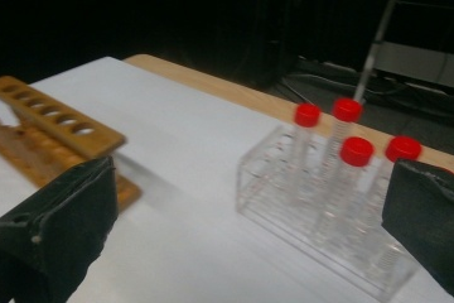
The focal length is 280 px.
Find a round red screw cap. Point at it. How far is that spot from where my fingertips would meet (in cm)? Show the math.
Where the fingertips would meet: pixel (243, 167), depth ≈ 11.2 cm
Round red screw cap: pixel (308, 110), depth ≈ 21.8 cm
Ahead = object depth − fingertip depth = 21.8 − 11.2 = 10.6 cm
Right of the fingertips ≈ 6.0 cm
Down from the fingertips ≈ -3.9 cm
Distance = √(ahead² + right² + down²) = √(10.6² + 6.0² + (-3.9)²) = 12.8 cm
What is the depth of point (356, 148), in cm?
18.0
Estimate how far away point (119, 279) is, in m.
0.242
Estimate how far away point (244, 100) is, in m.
0.526
